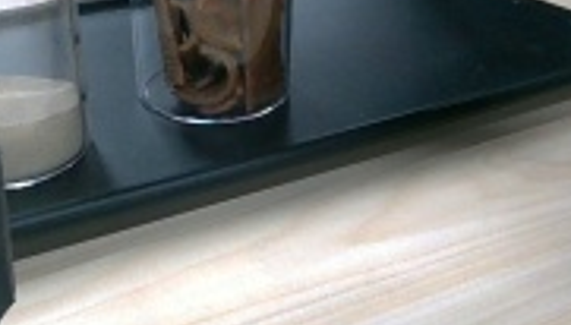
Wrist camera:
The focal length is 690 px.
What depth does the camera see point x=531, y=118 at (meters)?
0.301
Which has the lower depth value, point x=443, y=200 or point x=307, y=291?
point x=307, y=291
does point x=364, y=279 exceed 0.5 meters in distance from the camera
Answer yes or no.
No
